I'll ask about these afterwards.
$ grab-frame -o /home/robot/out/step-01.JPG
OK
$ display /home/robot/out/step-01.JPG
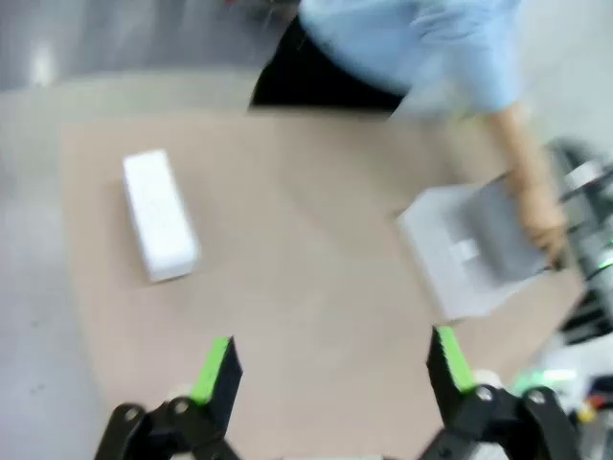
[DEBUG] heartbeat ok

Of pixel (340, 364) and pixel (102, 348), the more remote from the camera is pixel (340, 364).
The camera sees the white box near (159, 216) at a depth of 33.5 centimeters.
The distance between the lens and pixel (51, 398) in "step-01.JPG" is 85.0 centimeters.
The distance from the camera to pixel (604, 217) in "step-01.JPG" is 154.8 centimeters.
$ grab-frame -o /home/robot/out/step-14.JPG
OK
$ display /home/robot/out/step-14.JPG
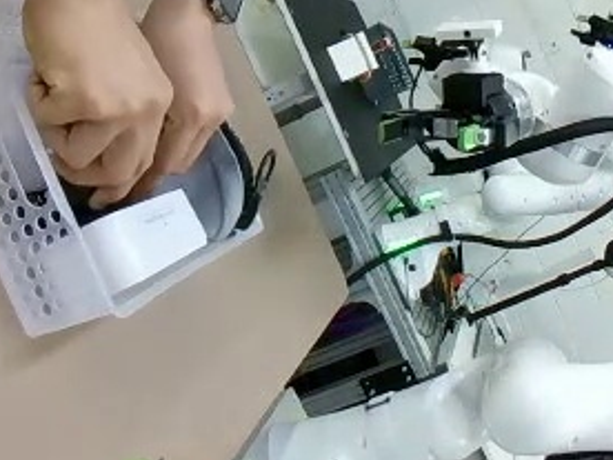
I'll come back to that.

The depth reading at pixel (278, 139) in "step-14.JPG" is 111.5 centimeters.
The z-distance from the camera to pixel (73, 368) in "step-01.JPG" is 92.7 centimeters.
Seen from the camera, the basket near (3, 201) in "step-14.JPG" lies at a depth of 46.7 centimeters.
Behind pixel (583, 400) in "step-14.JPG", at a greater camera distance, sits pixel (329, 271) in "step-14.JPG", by 25.3 centimeters.
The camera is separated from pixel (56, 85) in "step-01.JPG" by 128.6 centimeters.
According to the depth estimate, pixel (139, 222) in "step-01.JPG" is 32.5 centimeters from the camera.
